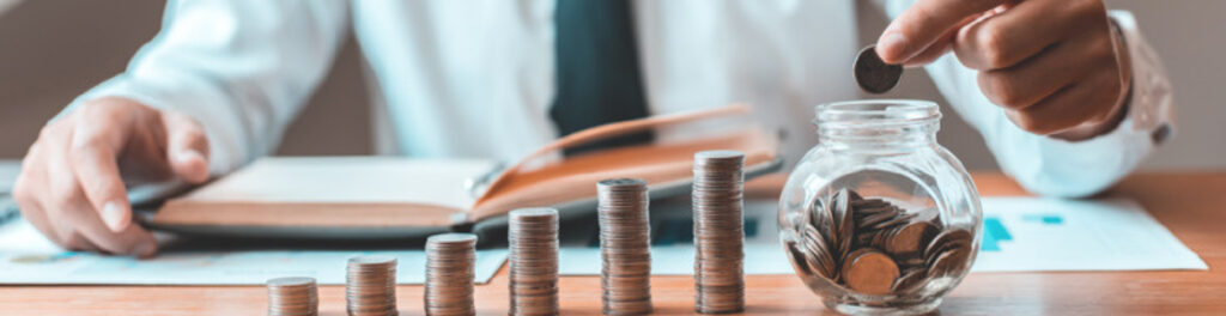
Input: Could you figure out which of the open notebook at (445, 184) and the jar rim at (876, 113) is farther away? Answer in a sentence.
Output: Comparing how far the open notebook at (445, 184) and the jar rim at (876, 113) are from the camera, the farther is the open notebook.
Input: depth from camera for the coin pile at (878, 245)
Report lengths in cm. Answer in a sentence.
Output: Looking through the camera, the coin pile at (878, 245) is about 66.5 cm away.
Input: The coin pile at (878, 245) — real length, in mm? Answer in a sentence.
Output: The longest side of the coin pile at (878, 245) is approximately 75 mm.
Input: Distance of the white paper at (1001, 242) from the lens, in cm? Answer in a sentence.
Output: The white paper at (1001, 242) lies at roughly 83.9 cm from the camera.
